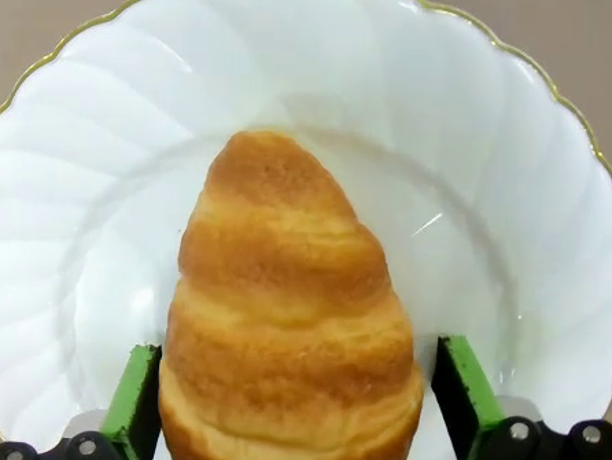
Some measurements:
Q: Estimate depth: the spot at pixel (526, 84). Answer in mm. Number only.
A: 110
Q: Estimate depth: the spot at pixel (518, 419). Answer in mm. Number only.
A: 98
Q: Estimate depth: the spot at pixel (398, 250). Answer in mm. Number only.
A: 134
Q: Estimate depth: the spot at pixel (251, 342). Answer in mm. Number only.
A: 104
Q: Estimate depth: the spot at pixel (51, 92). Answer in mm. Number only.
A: 117
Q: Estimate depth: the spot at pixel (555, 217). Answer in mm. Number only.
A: 123
